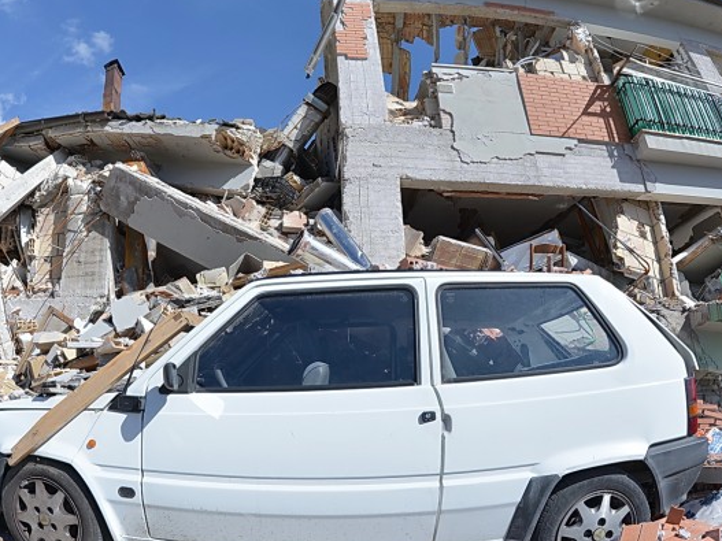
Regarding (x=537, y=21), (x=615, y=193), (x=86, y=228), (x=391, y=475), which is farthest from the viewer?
(x=537, y=21)

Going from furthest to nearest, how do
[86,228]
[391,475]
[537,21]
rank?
[537,21] > [86,228] > [391,475]

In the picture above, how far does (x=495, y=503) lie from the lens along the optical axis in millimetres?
3009

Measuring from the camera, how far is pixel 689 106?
1139 centimetres

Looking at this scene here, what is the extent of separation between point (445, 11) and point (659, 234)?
20.6 ft

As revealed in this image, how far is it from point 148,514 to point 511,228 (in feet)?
37.1

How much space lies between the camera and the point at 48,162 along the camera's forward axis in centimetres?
999

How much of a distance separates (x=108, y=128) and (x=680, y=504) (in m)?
9.81

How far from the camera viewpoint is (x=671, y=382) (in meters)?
3.33

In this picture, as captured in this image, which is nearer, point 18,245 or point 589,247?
point 18,245

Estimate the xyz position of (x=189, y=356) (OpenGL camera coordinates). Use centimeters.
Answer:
(-93, -47, -319)

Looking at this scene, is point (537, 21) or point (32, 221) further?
point (537, 21)

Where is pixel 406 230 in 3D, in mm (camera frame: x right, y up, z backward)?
(752, 663, -9711)

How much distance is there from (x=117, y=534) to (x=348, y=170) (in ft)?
23.8

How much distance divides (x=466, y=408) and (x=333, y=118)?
33.9ft

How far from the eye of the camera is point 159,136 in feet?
33.3

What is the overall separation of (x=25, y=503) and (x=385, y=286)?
2358mm

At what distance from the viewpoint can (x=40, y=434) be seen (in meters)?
3.29

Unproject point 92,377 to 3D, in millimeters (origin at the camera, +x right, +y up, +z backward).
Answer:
(-1618, -643, -3551)

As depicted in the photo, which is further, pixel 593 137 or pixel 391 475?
pixel 593 137

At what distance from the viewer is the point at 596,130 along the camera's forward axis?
10805 mm

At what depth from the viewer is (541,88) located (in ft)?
35.3

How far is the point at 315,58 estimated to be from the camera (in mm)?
11943
